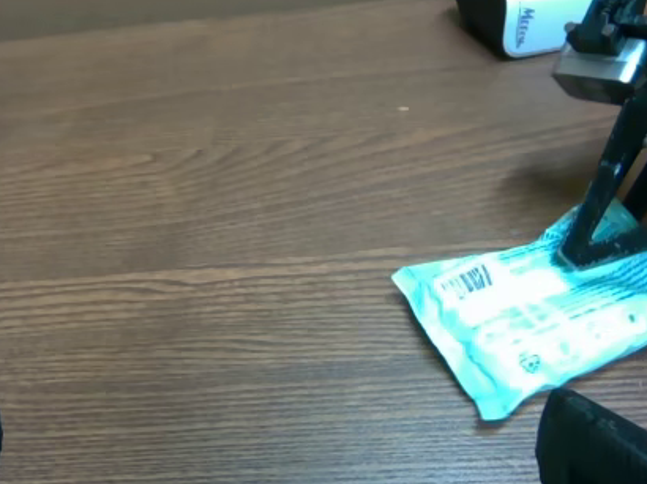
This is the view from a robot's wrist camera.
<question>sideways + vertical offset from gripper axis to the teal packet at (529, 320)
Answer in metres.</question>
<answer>right 0.130 / down 0.071</answer>
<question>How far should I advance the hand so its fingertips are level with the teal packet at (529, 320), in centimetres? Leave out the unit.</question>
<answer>13.1</answer>
